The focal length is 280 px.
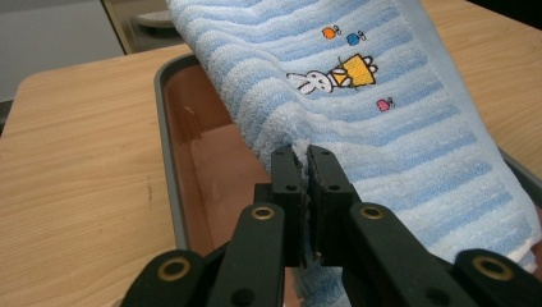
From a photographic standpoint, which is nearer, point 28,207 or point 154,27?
point 28,207

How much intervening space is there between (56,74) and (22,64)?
1.00 metres

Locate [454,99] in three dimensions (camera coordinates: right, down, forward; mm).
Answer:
(113, -34, 170)

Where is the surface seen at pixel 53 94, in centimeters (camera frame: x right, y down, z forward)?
(-29.0, -7.9, 36.6)

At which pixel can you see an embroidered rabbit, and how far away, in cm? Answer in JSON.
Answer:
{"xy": [329, 78], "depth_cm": 17.9}

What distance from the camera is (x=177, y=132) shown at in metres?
0.22

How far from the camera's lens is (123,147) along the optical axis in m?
0.30

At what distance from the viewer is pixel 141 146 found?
299mm

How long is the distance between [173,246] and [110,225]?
6.2 cm

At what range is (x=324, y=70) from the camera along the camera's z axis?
18.1 cm

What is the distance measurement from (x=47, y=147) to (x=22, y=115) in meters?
0.08

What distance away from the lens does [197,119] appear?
0.29 metres

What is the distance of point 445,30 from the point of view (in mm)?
472

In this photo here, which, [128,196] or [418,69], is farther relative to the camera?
[128,196]

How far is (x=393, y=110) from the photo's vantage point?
6.77 inches

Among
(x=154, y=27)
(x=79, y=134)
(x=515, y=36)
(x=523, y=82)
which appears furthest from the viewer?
(x=154, y=27)

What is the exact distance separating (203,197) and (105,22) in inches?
48.63

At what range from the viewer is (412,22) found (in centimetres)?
18.5
